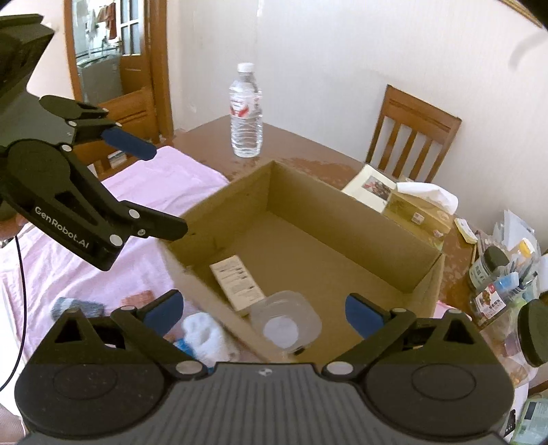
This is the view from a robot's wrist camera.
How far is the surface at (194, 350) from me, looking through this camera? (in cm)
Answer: 24.6
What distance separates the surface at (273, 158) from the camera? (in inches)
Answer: 23.6
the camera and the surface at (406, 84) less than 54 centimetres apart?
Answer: Nope
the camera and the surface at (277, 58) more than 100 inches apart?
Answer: Nope
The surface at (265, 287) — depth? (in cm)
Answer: 34.2
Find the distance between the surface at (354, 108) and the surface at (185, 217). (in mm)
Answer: 1125
